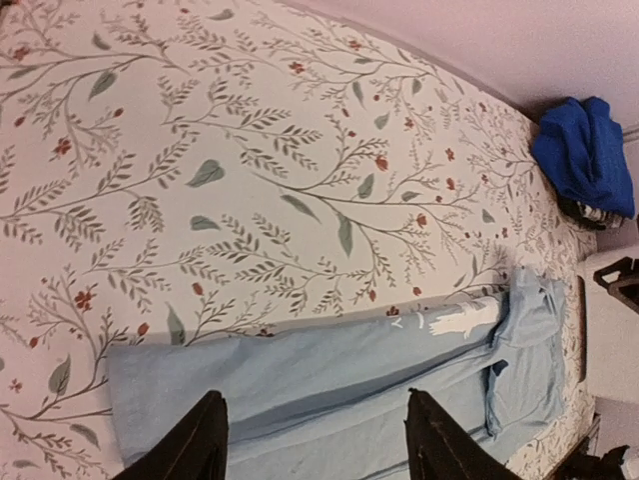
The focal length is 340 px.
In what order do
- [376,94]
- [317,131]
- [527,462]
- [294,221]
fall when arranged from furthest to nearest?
[527,462] > [376,94] > [317,131] > [294,221]

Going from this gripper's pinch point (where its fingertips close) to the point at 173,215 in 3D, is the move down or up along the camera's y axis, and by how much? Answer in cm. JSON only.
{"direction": "up", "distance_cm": 6.6}

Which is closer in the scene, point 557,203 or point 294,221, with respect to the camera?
point 294,221

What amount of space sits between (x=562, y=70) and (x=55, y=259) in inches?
27.81

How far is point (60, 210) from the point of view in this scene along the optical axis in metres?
0.19

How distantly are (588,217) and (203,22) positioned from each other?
71.1 centimetres

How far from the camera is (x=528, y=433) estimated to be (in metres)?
0.41

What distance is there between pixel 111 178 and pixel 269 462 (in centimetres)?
25.4

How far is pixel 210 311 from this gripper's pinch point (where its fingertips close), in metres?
0.16

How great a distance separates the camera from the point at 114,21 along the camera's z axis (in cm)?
22.4

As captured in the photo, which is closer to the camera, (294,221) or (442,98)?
(294,221)

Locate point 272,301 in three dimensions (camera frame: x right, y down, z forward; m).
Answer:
(-0.035, 0.051, 0.260)

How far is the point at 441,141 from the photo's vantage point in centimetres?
38.8

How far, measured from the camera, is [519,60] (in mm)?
420

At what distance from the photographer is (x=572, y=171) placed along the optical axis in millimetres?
466

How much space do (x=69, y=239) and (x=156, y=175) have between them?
0.08 m

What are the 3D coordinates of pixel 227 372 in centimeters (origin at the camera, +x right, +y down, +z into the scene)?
(-6.6, 10.1, 23.2)

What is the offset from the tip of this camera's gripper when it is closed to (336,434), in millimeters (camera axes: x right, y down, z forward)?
(18, 125, 174)

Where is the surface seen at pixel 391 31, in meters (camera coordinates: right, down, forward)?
(0.098, -0.263, 0.380)

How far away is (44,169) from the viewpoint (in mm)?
191

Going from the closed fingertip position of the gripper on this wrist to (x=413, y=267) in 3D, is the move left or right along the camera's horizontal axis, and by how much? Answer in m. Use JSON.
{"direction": "right", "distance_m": 0.098}

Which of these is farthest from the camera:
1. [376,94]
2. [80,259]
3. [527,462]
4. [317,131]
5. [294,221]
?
[527,462]

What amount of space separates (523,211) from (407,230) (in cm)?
26.6

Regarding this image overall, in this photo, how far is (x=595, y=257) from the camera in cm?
53.0

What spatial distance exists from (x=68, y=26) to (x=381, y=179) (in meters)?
0.33

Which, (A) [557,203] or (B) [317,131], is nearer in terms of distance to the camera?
(B) [317,131]

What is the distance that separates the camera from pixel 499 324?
0.37 m
